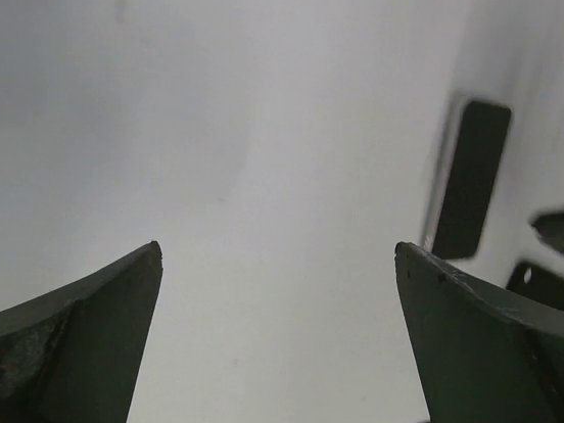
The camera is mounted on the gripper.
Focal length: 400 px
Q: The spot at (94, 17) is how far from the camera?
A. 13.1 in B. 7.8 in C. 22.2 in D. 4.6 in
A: B. 7.8 in
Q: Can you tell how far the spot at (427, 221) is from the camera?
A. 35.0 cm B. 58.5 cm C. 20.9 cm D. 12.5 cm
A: A. 35.0 cm
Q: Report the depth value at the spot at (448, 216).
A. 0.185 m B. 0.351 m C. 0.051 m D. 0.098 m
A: B. 0.351 m
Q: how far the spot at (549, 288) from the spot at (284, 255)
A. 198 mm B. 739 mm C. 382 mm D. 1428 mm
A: C. 382 mm
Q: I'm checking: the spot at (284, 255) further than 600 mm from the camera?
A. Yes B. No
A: B. No
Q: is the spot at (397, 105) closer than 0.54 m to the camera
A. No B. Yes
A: B. Yes
